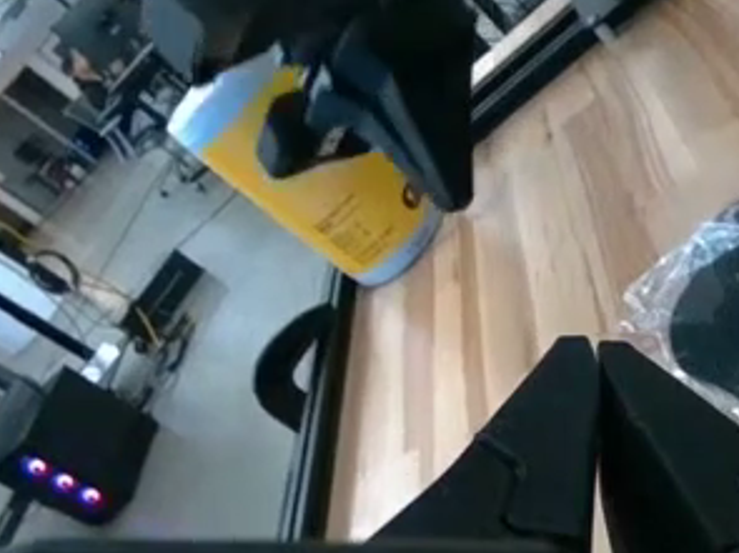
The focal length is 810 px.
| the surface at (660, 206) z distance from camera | 47.3 cm. |
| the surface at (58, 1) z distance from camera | 555.9 cm. |
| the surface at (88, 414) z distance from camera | 378.3 cm. |
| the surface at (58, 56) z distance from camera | 564.9 cm. |
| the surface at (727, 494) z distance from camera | 6.1 cm. |
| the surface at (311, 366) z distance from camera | 69.2 cm. |
